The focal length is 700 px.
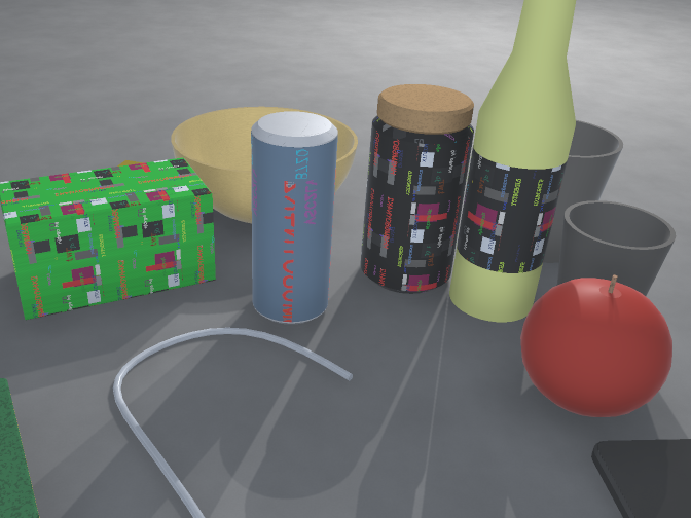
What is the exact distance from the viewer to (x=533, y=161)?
1.412 feet

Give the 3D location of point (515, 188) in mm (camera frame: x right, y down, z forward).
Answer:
(106, -44, 440)

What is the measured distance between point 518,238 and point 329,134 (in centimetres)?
14.2

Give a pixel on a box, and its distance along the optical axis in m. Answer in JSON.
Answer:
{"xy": [108, 234], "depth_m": 0.456}

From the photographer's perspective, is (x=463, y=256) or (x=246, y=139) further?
(x=246, y=139)

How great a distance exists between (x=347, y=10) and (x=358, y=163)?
2.620ft

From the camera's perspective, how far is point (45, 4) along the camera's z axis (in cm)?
131.8

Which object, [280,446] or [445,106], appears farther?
[445,106]

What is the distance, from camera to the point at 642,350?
14.58 inches

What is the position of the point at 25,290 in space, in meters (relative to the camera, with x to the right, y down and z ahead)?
(-0.208, 0.020, 0.446)

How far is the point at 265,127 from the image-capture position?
415mm

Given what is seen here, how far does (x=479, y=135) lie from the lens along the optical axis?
0.45 meters

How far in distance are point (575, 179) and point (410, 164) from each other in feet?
0.46

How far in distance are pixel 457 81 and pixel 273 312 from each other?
649mm

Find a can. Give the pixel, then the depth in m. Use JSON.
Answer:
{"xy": [292, 215], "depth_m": 0.426}

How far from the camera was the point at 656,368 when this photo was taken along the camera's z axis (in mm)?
375

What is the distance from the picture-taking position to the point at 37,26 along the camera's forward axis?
116.5 cm

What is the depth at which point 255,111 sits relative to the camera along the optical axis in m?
0.65

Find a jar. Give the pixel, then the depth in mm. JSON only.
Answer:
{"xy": [415, 186], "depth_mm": 465}

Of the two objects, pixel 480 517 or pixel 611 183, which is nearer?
pixel 480 517
